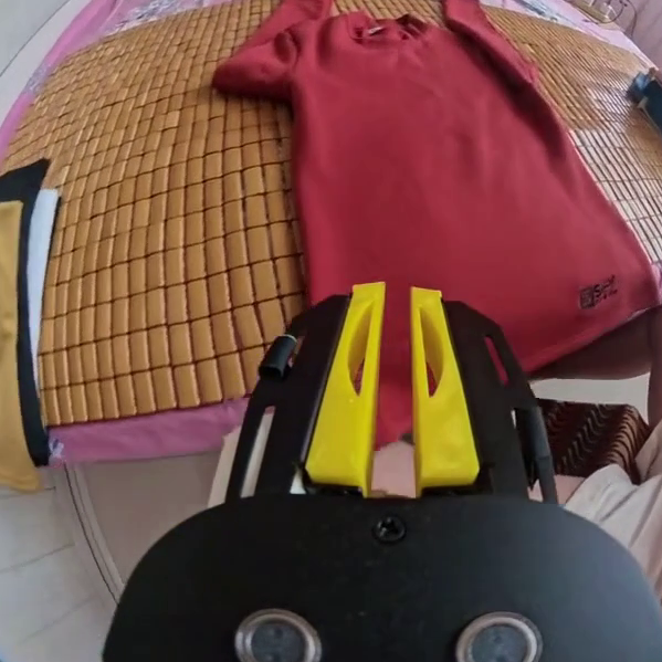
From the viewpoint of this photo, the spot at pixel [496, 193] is 29.8 cm away.
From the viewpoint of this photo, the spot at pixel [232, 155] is 34.5 cm away.
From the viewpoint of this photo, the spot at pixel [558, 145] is 29.7 cm away.
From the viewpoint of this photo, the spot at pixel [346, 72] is 35.2 cm away.
